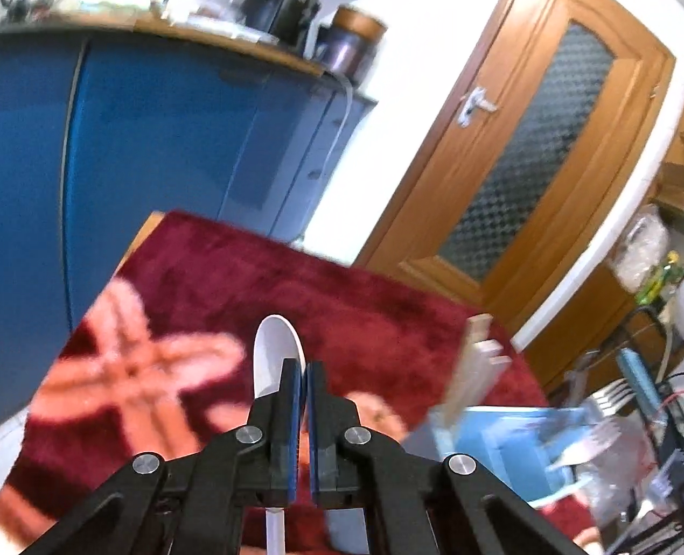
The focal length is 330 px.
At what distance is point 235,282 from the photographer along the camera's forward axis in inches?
11.83

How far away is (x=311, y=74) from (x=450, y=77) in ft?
2.41

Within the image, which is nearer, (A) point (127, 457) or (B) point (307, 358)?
(A) point (127, 457)

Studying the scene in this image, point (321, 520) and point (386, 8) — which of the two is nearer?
point (321, 520)

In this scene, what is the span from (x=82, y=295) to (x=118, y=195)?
9.10 inches

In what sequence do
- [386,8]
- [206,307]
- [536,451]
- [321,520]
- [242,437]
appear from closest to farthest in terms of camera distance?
1. [242,437]
2. [321,520]
3. [536,451]
4. [206,307]
5. [386,8]

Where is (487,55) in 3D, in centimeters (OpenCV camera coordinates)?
(58.8, -85.1, 98.7)

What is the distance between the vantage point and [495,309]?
1.44 meters

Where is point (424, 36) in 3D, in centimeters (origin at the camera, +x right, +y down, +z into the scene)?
(37.8, -101.4, 111.3)

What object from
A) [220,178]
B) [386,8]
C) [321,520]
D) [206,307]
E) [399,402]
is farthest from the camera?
[386,8]

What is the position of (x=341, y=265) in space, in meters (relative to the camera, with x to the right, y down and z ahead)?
(0.000, -0.015, 0.418)

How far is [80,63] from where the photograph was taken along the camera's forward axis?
26.5 cm

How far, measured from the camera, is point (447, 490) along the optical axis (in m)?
0.06

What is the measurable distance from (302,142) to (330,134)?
184 millimetres

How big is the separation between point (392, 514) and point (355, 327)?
28.5 cm

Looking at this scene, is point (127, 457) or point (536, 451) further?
point (536, 451)

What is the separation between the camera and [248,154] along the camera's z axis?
0.80 m

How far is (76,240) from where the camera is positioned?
1.466 ft

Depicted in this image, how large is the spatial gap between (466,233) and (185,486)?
4.680 ft

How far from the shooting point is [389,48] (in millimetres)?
1186

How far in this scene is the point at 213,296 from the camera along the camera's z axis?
0.27 m

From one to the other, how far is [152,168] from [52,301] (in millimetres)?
327

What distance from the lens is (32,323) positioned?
16.44 inches
